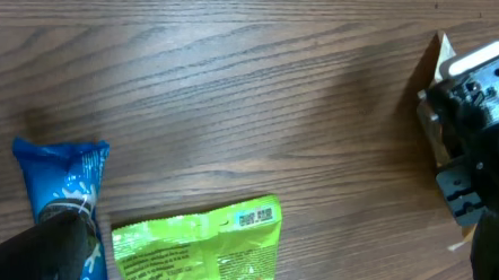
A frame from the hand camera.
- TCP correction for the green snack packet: 6.4 centimeters to the left, then 17.6 centimeters down.
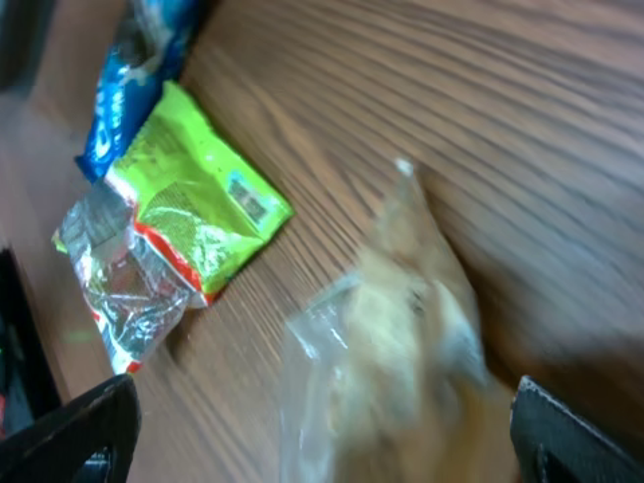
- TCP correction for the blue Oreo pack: 12.2 centimeters to the left, then 5.9 centimeters up.
